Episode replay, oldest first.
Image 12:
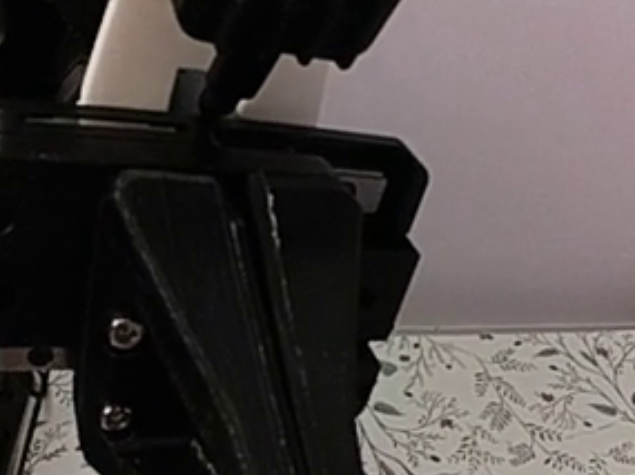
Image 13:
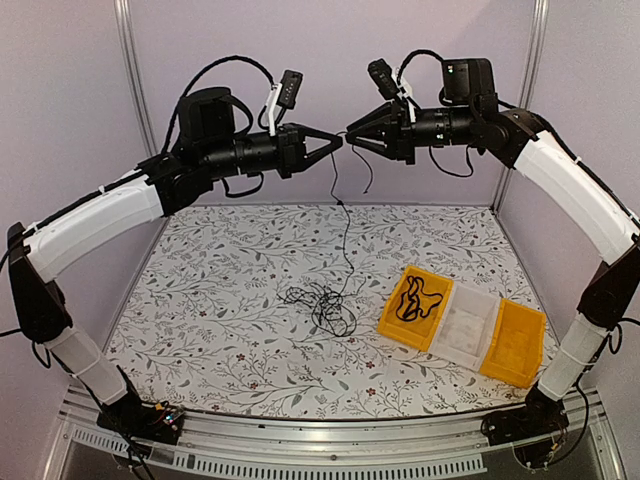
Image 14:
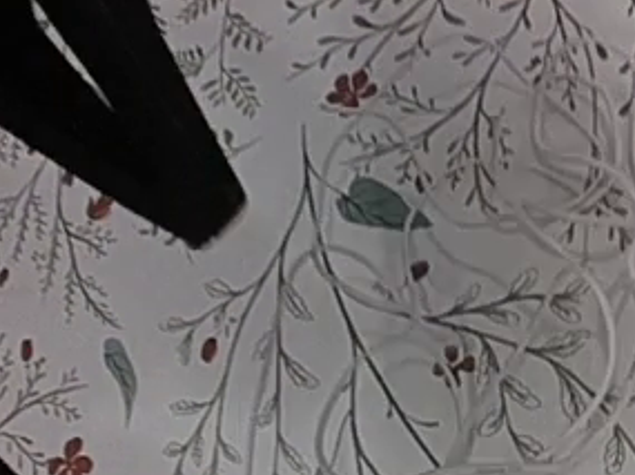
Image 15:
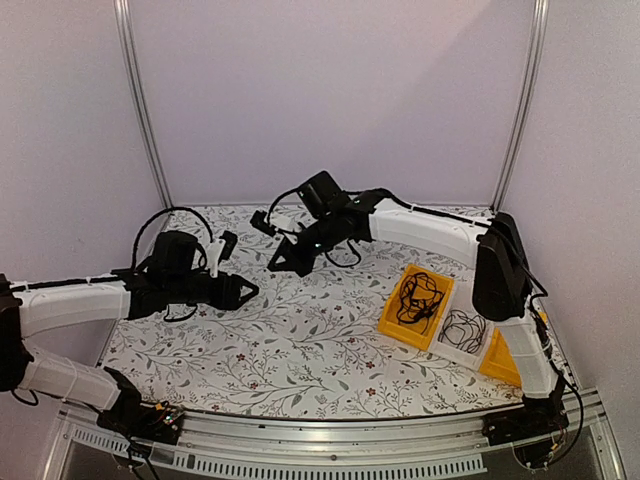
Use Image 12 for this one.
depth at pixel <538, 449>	0.674 m
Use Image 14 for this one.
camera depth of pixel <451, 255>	0.231 m
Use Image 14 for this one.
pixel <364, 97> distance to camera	0.269 m
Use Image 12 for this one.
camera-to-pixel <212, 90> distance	0.141 m
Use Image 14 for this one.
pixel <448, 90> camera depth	0.259 m
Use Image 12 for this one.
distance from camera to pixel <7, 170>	0.123 m
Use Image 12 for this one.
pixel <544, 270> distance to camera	0.854 m
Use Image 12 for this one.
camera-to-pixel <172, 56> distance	0.146 m
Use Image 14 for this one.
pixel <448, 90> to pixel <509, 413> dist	0.115 m
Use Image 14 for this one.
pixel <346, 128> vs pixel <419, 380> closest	Pixel <419, 380>
